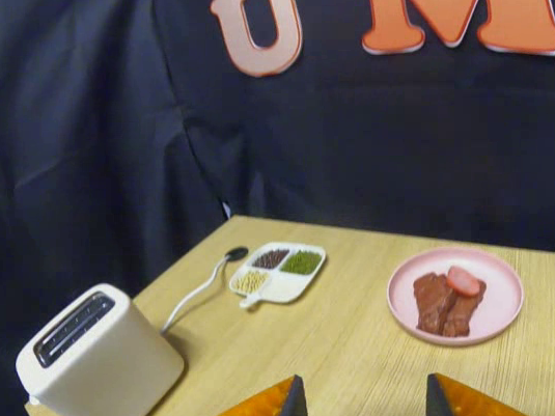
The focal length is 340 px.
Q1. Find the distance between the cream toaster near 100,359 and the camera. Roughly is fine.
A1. ~0.32m.

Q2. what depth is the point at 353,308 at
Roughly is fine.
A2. ~0.47m.

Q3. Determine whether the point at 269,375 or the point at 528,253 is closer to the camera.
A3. The point at 269,375.

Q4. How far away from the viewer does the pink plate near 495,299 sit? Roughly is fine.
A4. ~0.38m.

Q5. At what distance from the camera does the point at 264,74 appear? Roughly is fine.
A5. ~0.75m.

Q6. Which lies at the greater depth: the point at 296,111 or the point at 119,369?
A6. The point at 296,111.

